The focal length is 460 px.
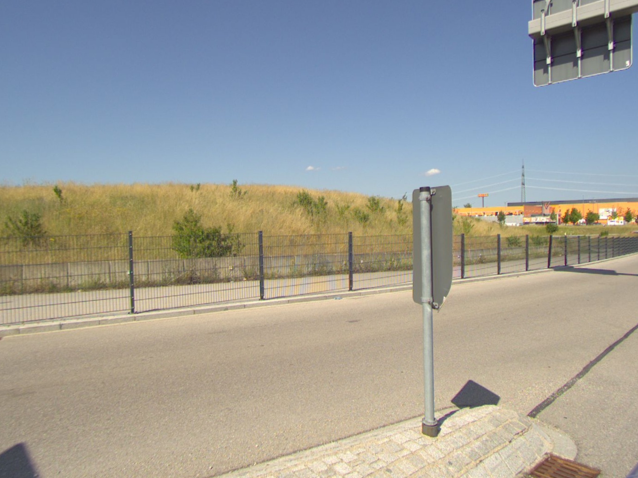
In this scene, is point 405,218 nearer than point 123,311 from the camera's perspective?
No

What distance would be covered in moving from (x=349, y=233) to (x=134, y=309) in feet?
53.2

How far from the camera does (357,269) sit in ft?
57.4

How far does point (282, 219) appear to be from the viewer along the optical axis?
24277mm

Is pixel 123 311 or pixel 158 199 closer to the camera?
pixel 123 311

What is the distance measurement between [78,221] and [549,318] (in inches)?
625

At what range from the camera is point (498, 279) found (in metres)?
14.5

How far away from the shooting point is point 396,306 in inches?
350

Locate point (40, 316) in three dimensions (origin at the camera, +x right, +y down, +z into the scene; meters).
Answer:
(-4.71, 1.26, 7.48)

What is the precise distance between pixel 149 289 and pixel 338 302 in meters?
5.23

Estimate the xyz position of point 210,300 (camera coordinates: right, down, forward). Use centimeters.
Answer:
(-225, 122, 936)

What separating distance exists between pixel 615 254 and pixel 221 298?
95.6 feet

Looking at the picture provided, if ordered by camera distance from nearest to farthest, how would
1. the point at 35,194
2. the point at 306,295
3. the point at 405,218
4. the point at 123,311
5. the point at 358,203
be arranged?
1. the point at 123,311
2. the point at 306,295
3. the point at 35,194
4. the point at 405,218
5. the point at 358,203

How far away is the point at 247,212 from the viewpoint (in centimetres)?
2230

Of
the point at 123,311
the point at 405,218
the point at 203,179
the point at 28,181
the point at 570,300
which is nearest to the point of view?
the point at 123,311

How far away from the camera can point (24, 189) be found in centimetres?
2288

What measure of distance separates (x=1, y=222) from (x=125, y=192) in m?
8.08

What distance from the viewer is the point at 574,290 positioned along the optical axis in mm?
12292

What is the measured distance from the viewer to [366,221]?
97.0 ft

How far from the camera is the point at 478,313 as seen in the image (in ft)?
27.9

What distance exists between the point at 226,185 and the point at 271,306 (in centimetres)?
2448

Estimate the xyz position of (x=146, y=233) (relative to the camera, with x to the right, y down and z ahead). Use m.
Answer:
(-6.74, -0.20, 17.47)

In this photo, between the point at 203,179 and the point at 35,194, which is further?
the point at 203,179
